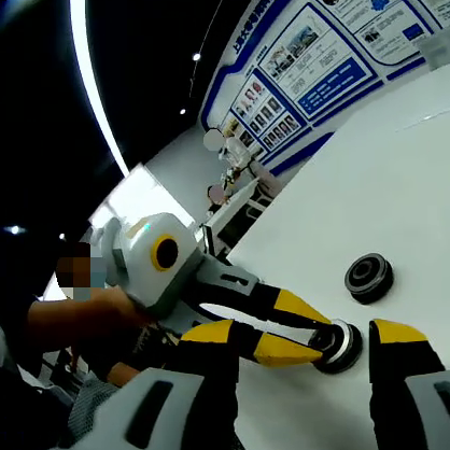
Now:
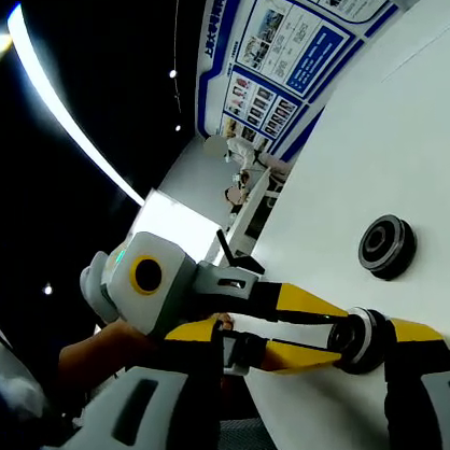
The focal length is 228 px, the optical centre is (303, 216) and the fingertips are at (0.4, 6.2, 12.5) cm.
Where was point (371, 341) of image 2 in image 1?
[347, 348]
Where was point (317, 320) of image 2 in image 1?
[303, 324]
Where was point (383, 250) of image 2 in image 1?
[367, 279]
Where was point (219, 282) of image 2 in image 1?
[221, 276]
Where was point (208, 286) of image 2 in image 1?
[210, 278]
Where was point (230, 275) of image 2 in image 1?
[234, 272]
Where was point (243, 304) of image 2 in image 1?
[242, 299]
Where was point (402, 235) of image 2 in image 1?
[384, 271]
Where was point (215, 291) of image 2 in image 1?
[218, 283]
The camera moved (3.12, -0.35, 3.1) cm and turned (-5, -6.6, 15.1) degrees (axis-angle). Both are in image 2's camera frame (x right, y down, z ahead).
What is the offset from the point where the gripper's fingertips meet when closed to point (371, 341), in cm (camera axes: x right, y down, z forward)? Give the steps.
In image 1: (347, 348)
Lens distortion: noticeable, but triangulation still works here
Corrected for the turn = (347, 348) rotated by (5, 6.6, -15.1) degrees = (403, 308)
Shift in y = 308 - 341 = -33 px
Pixels from centre = 308 - 216 = 92 px
Depth = (focal length * move down - pixels from centre * move ahead) / shift = (228 * (-0.35) - 92 * 3.1) / (-33) = (-79.8 - 285.2) / (-33) = -365 / (-33) = 11.1 cm
Right of the camera ≈ 3.8 cm
Down from the camera ≈ 7.1 cm
Offset = (right, down, depth) - fingertips = (3.8, 7.1, 11.1) - (0.4, 6.2, 12.5) = (3.4, 0.9, -1.4) cm
Between the fingers? maybe
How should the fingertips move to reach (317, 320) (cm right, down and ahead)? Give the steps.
In image 1: (303, 324)
Lens distortion: too large to triangulate
Depth ≈ 13.7 cm
Right of the camera ≈ 0.9 cm
Down from the camera ≈ 6.8 cm
Offset = (right, down, depth) - fingertips = (0.9, 6.8, 13.7) - (0.4, 6.2, 12.5) = (0.5, 0.6, 1.2) cm
Between the fingers? maybe
